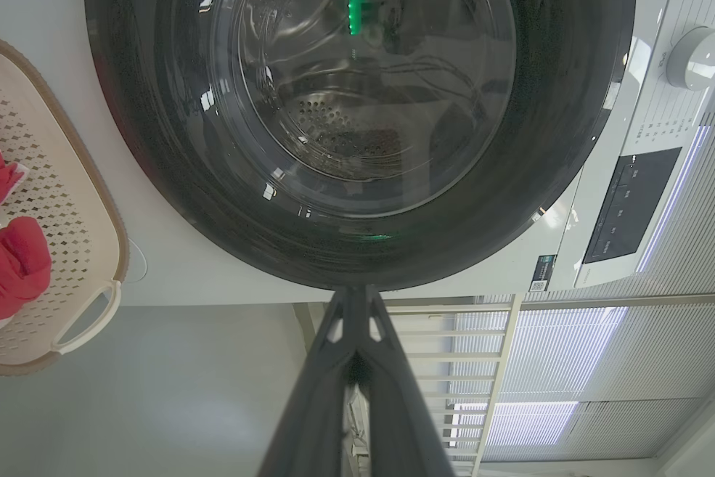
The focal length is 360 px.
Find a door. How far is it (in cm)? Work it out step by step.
Location: (181, 165)
Endpoints: (124, 136), (593, 136)
Size in the image = 593 − 124 = 469 px
Physical size ≈ 46.9 cm
Depth = focal length × physical size ÷ size in the image = 360 × 46.9 ÷ 469 = 36.0 cm
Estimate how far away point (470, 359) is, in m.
2.017
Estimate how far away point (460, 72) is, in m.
0.363
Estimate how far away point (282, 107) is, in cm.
41.3
